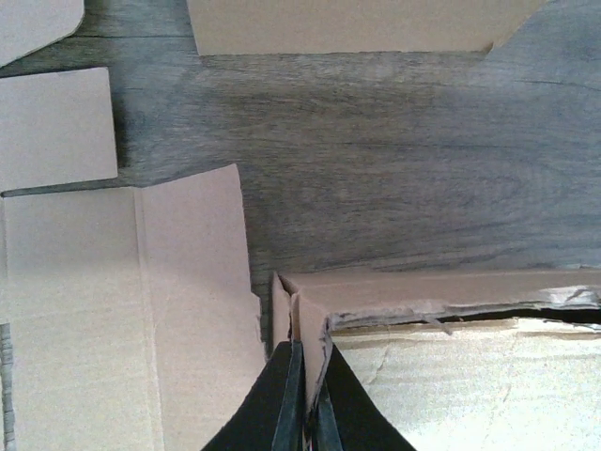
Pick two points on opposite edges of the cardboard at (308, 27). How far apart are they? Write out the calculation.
True size ≈ 18.0 cm
Opposite edges: (192, 27), (517, 27)
Size in the image = 517 − 192 = 325 px
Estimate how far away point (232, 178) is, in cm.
16.7
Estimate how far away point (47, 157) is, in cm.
17.8
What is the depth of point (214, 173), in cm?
17.1
